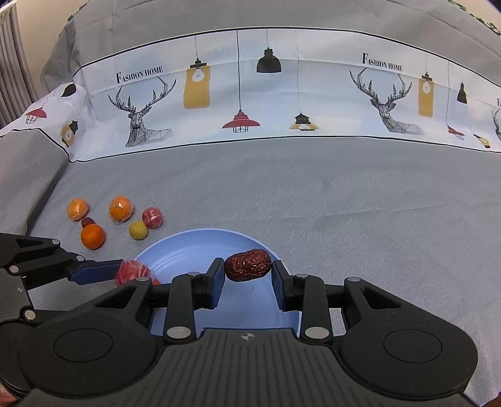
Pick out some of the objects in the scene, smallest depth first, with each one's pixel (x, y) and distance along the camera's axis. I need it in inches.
1. red wrapped candy: [128, 270]; 6.7 in
2. blue plate: [252, 304]; 8.9 in
3. orange fruit: [92, 236]; 10.9 in
4. yellow round fruit: [138, 230]; 11.4 in
5. red wrapped candy: [152, 217]; 11.8 in
6. orange fruit: [121, 208]; 12.2 in
7. orange fruit: [77, 209]; 12.5 in

